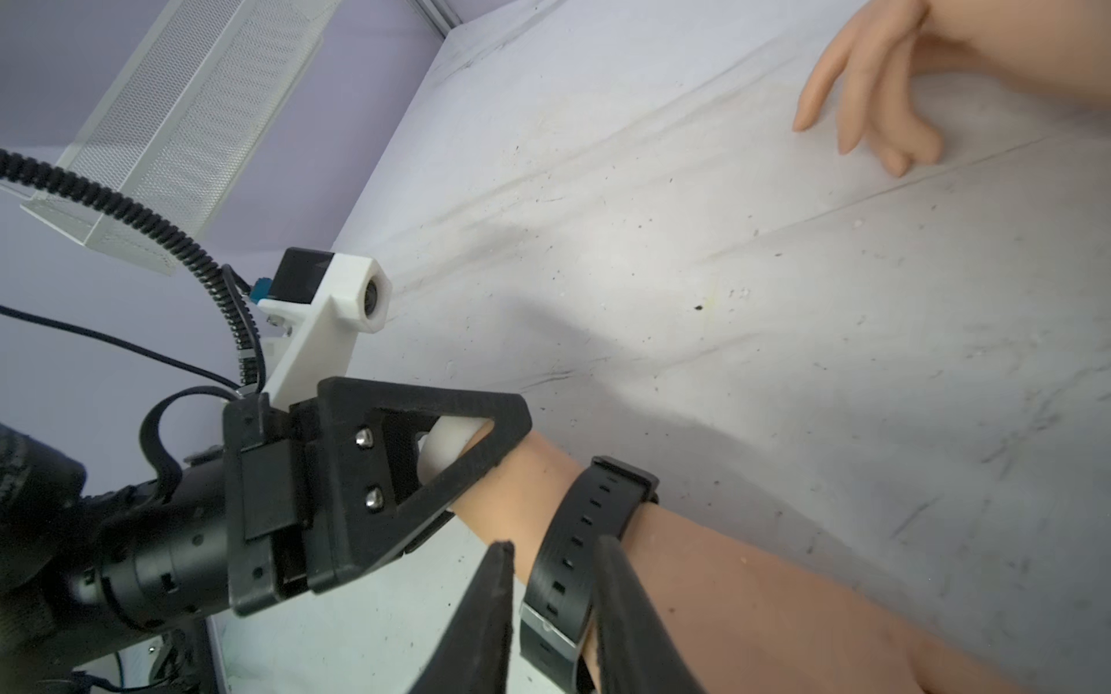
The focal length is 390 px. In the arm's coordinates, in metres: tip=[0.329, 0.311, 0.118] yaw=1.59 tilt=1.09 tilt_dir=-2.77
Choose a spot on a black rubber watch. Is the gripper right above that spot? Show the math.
Black rubber watch: at (611, 487)
Where the gripper would land: (677, 570)
Gap right in the picture ≈ -0.003 m
Gap up in the picture ≈ 0.023 m
Picture right, in the arm's axes = (cos(yaw), sin(yaw)) = (cos(1.59), sin(1.59)) = (-0.019, 1.000)
Picture up, in the arm's axes = (-sin(yaw), cos(yaw)) = (-1.000, -0.019)
Move = gap right × picture right + gap up × picture up = -0.003 × (-0.019, 1.000) + 0.023 × (-1.000, -0.019) = (-0.023, -0.003) m
New position = tip + move = (0.329, 0.311) + (-0.023, -0.003) = (0.306, 0.308) m
Length of the move = √((-0.023)² + (-0.003)²) = 0.023 m
Lined up (within 0.02 m)? 0.023 ≥ 0.02, so no
